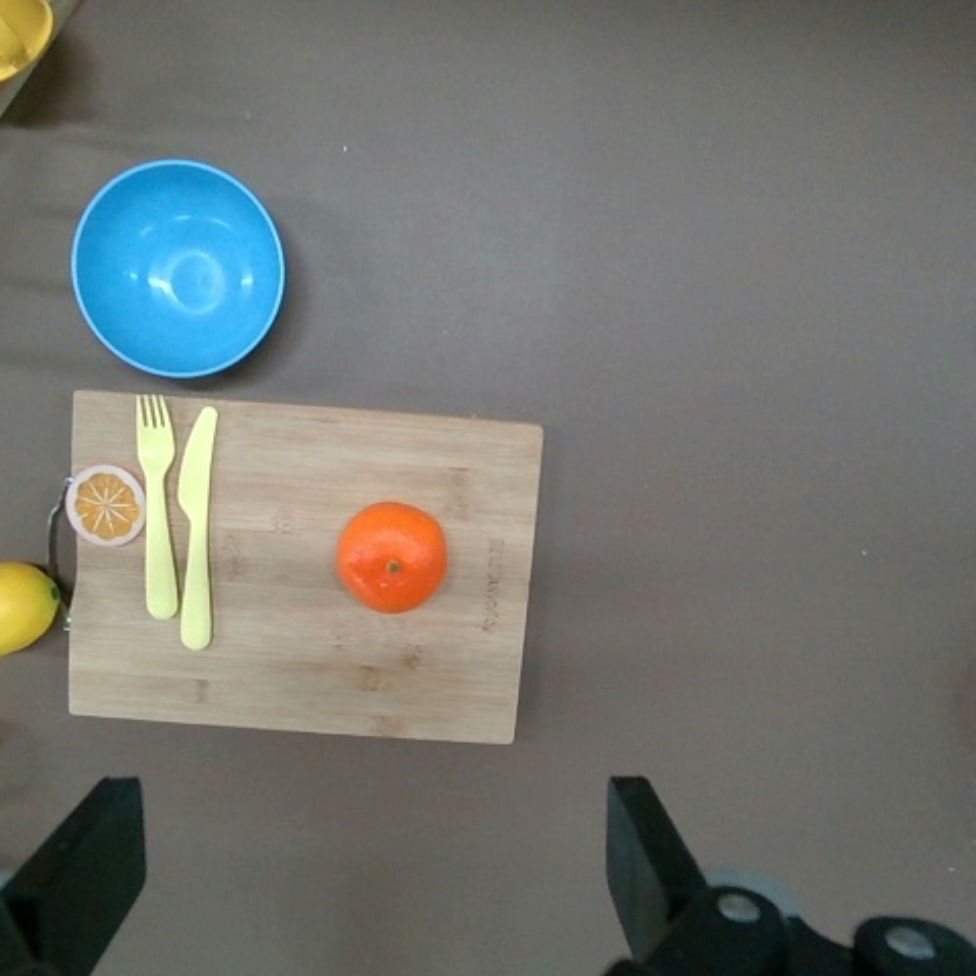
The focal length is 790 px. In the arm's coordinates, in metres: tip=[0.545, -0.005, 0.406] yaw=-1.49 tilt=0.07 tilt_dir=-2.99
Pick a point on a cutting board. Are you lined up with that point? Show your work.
Cutting board: at (301, 659)
Where the gripper would land: (409, 494)
Gap right in the image ≈ -0.081 m
Gap up in the image ≈ -0.119 m
Image right, in the arm's axes = (cos(yaw), sin(yaw)) = (cos(-1.49), sin(-1.49)) = (0.081, -0.997)
Image up, in the arm's axes = (-sin(yaw), cos(yaw)) = (0.997, 0.081)
Move = gap right × image right + gap up × image up = -0.081 × (0.081, -0.997) + (-0.119) × (0.997, 0.081) = (-0.125, 0.071) m
Goal = tip + move = (0.545, -0.005) + (-0.125, 0.071) = (0.420, 0.066) m
Length of the move = √((-0.125)² + 0.071²) = 0.144 m
Lined up (within 0.02 m)? 0.144 ≥ 0.02, so no
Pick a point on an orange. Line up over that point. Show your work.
Orange: at (391, 558)
Where the gripper would land: (409, 494)
Gap right in the image ≈ -0.012 m
Gap up in the image ≈ -0.032 m
Image right, in the arm's axes = (cos(yaw), sin(yaw)) = (cos(-1.49), sin(-1.49)) = (0.081, -0.997)
Image up, in the arm's axes = (-sin(yaw), cos(yaw)) = (0.997, 0.081)
Move = gap right × image right + gap up × image up = -0.012 × (0.081, -0.997) + (-0.032) × (0.997, 0.081) = (-0.033, 0.009) m
Goal = tip + move = (0.545, -0.005) + (-0.033, 0.009) = (0.512, 0.004) m
Length of the move = √((-0.033)² + 0.009²) = 0.034 m
Already lined up (within 0.02 m)? 0.034 ≥ 0.02, so no
